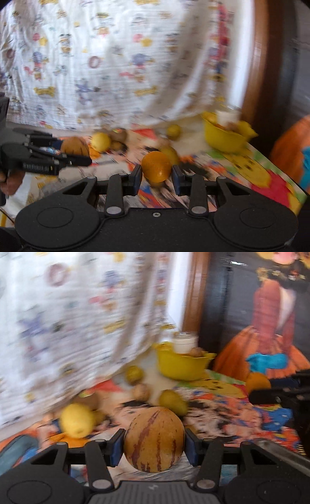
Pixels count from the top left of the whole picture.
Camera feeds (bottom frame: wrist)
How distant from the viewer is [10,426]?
7.97 inches

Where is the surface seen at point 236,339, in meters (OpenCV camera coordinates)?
(0.426, -0.206, 0.852)

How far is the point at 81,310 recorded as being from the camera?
0.824 ft

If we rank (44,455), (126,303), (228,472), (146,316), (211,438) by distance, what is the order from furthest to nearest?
(146,316)
(126,303)
(211,438)
(228,472)
(44,455)

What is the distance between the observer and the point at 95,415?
0.30m

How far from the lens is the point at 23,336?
173 millimetres

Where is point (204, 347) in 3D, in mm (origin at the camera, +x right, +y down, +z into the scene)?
(268, -166, 926)

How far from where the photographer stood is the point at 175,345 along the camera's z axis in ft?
1.87

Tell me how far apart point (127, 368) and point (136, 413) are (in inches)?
7.54

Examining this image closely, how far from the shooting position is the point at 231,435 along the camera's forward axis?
13.10 inches

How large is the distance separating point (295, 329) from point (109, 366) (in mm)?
952

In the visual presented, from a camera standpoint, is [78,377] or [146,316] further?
[146,316]

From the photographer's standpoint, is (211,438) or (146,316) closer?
(211,438)

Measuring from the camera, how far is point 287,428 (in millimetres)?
363

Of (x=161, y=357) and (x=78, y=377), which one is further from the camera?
(x=161, y=357)

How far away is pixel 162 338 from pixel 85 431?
51.0 cm

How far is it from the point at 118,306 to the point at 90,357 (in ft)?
0.39

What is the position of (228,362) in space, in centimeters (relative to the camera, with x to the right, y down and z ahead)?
(39.5, -8.7, 90.1)

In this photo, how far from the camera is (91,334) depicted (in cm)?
29.1

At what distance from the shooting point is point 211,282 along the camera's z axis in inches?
31.88

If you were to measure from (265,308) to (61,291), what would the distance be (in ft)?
3.03

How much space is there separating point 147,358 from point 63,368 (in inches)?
16.25

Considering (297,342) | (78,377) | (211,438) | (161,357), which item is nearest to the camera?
(78,377)
